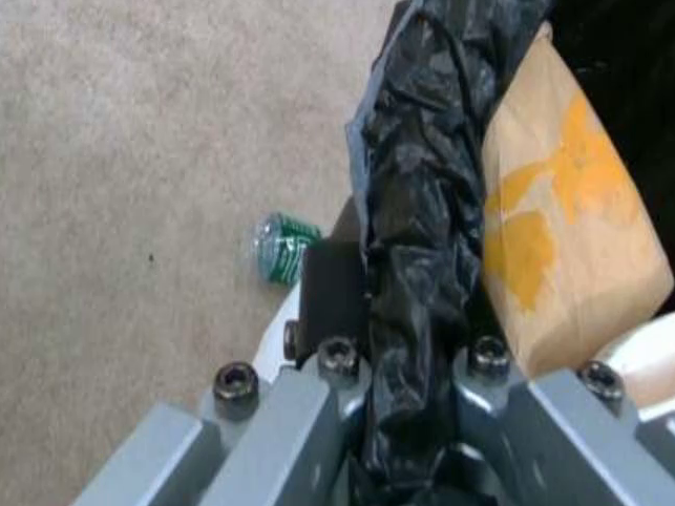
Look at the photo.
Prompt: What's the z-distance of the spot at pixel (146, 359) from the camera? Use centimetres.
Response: 50.2 centimetres

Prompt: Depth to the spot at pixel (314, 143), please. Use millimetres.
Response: 735 millimetres

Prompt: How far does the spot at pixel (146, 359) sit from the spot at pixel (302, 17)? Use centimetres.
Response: 52.8 centimetres

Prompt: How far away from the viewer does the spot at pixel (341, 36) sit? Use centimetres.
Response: 87.7 centimetres

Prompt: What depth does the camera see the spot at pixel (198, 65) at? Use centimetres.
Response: 69.8 centimetres

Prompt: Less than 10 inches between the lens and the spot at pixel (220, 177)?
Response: No

